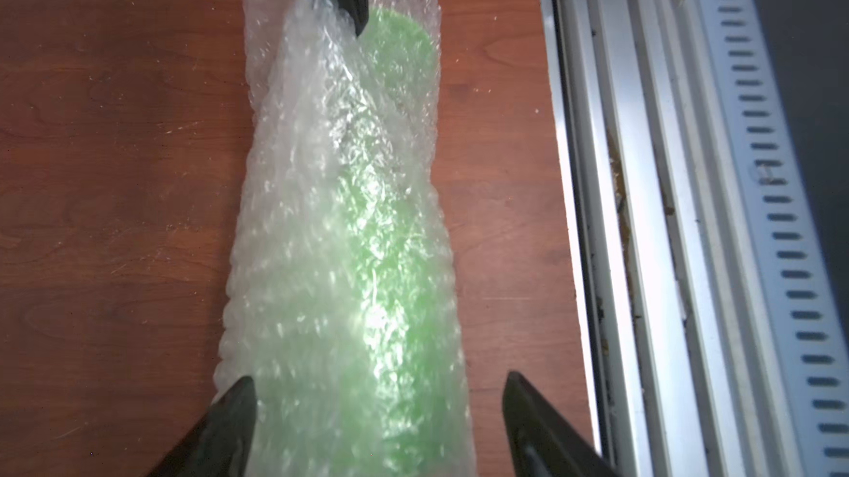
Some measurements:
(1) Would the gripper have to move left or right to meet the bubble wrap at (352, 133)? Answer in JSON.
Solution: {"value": "left"}
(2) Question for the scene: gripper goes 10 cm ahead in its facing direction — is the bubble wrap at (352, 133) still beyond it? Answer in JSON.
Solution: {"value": false}
